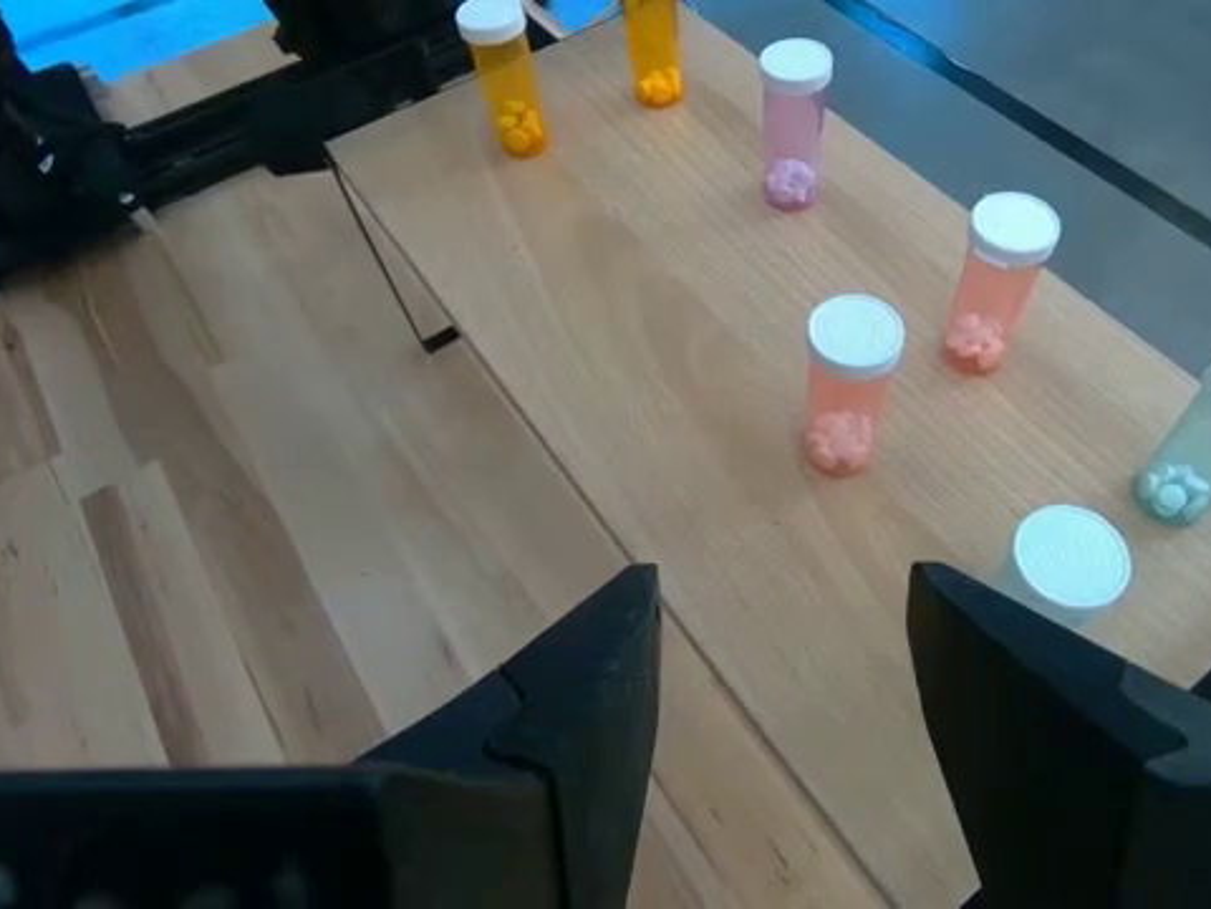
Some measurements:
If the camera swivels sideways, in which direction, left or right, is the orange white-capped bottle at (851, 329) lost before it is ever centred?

Left.

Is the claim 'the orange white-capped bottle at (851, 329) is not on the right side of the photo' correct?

No.

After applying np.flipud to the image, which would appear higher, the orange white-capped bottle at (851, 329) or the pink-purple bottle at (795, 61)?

The orange white-capped bottle.

